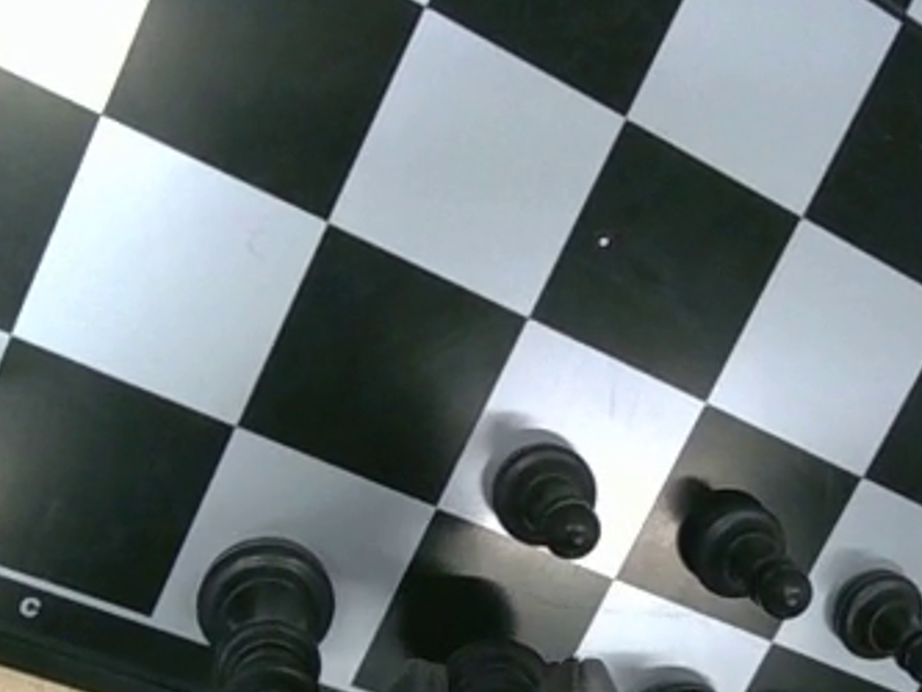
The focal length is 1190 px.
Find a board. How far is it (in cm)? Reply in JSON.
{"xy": [798, 156], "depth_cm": 17.7}
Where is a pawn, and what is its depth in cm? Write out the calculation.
Pixel: (735, 543)
Opposite edges: (692, 503), (801, 613)
Apparent size = sqrt((801 - 692)^2 + (613 - 503)^2) = 155 px
Real size: about 2.4 cm
Depth = focal length * real size / apparent size = 1190 * 2.4 / 155 = 18.4 cm
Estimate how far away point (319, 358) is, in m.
0.168
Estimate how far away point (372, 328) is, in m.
0.169
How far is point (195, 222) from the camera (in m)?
0.159
